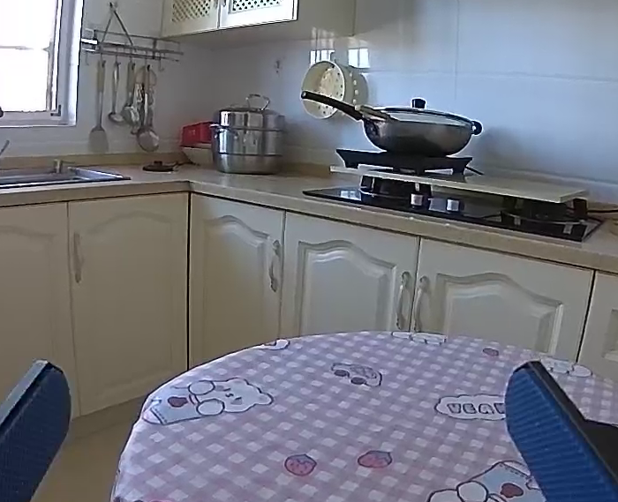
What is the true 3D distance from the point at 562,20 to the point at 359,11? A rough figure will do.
The vector from the point at 562,20 to the point at 359,11 has a length of 0.8 m.
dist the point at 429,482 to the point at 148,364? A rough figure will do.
The estimated distance from the point at 148,364 to the point at 429,482 is 1.4 m.
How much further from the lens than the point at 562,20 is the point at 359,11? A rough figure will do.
The additional distance from the camera to the point at 359,11, beyond the point at 562,20, is 0.4 m.
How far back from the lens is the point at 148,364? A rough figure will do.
The distance between the lens and the point at 148,364 is 1.7 m.
